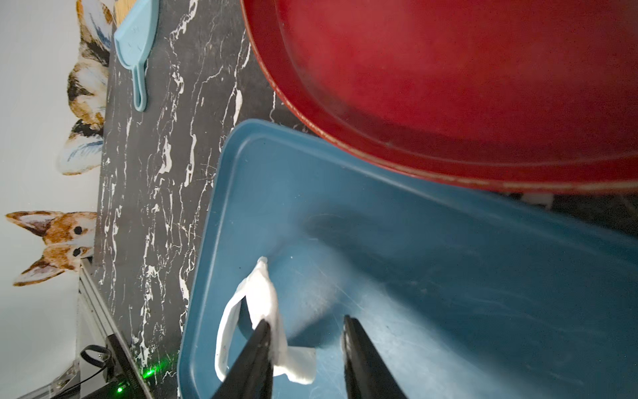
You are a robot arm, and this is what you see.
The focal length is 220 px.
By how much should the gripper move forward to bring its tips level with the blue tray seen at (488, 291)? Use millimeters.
8 mm
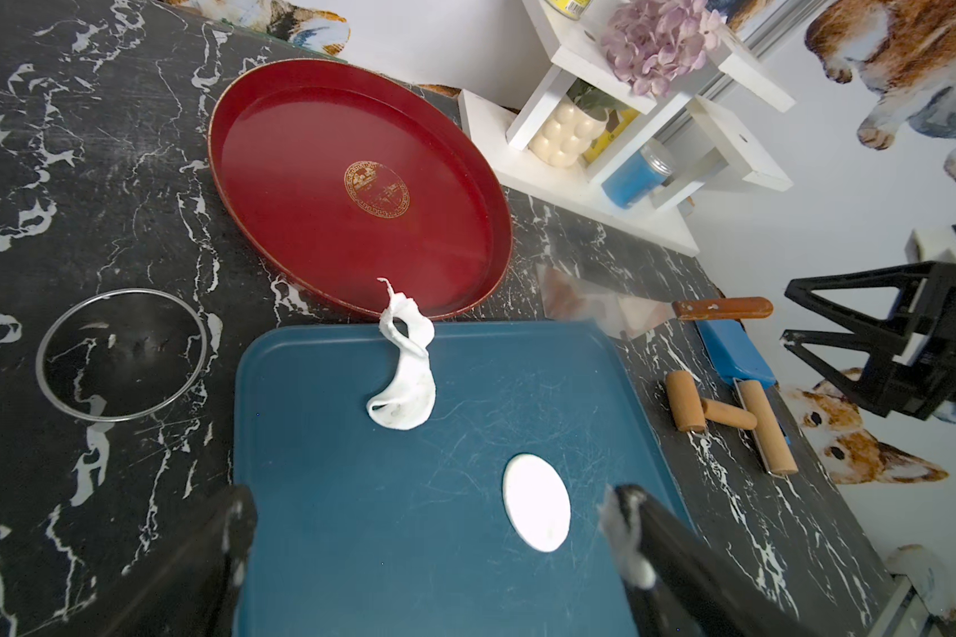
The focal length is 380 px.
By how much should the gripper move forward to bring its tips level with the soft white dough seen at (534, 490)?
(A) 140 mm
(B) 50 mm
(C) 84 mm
A
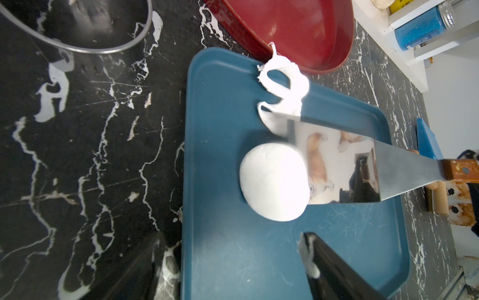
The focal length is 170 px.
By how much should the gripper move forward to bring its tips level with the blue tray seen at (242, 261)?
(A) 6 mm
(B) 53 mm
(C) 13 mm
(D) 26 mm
D
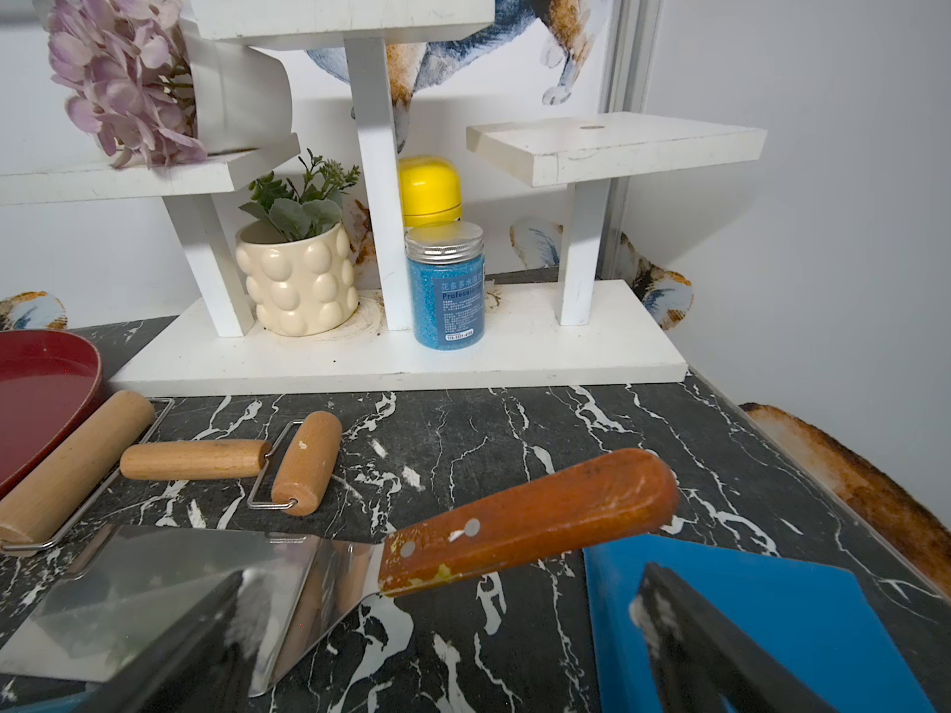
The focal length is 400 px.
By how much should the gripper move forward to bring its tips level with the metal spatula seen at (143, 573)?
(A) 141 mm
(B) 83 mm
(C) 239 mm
B
